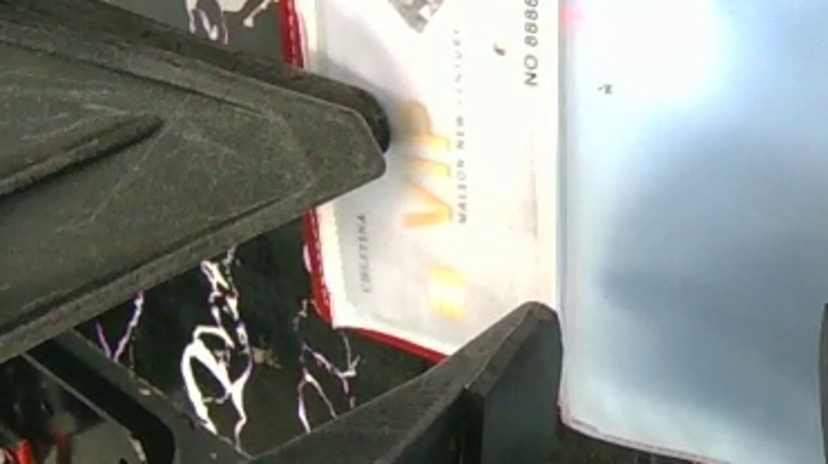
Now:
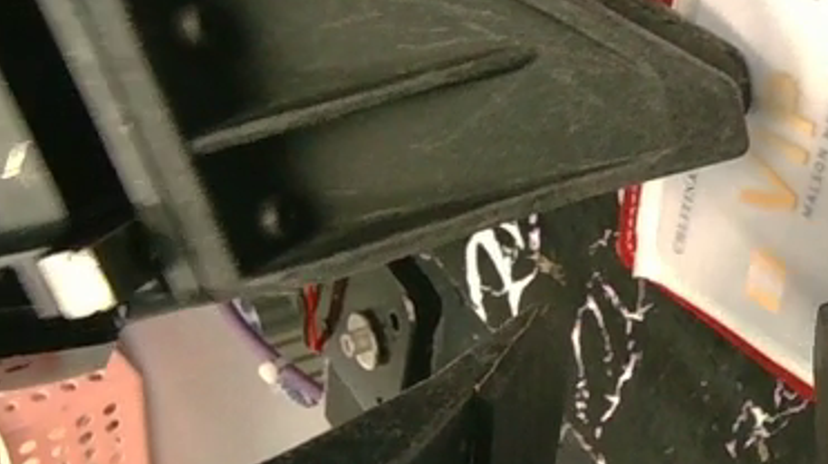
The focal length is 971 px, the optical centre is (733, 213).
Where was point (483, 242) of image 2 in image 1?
[195, 353]
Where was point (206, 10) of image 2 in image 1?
out of view
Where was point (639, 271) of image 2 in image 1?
[338, 321]
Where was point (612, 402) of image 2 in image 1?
out of view
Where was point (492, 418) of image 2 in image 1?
on the gripper
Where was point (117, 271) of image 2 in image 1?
out of view
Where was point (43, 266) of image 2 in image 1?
out of view
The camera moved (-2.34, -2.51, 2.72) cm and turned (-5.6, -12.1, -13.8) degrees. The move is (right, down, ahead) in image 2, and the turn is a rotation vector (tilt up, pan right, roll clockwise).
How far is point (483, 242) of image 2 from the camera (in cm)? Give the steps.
Same point in image 1: (195, 353)
Lens distortion: small
Corrected for the turn = (195, 353) rotated by (5.6, 12.1, 13.8) degrees = (433, 153)
Parallax in y = 153 − 242 = -89 px
Pixels from centre = 153 − 213 = -60 px
Depth = (focal length × move down − pixels from centre × move ahead) ÷ parallax = (971 × (-2.51) − (-60) × 2.72) ÷ (-89) = (-2437.21 − (-163.2)) ÷ (-89) = -2274.01 ÷ (-89) = 25.6 cm
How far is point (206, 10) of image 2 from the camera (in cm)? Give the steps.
Same point in image 1: out of view, so can't triangulate
Depth by eye ≈ 13.6 cm
